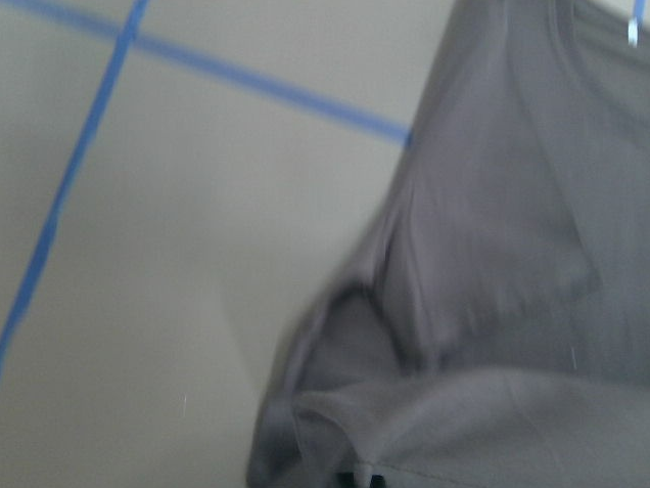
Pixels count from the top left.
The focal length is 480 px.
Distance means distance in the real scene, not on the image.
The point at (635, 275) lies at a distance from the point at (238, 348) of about 12.4 in.
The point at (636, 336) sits 14.6 in from the camera.
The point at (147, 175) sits 13.2 in from the camera.
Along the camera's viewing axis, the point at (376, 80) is 14.7 in out.
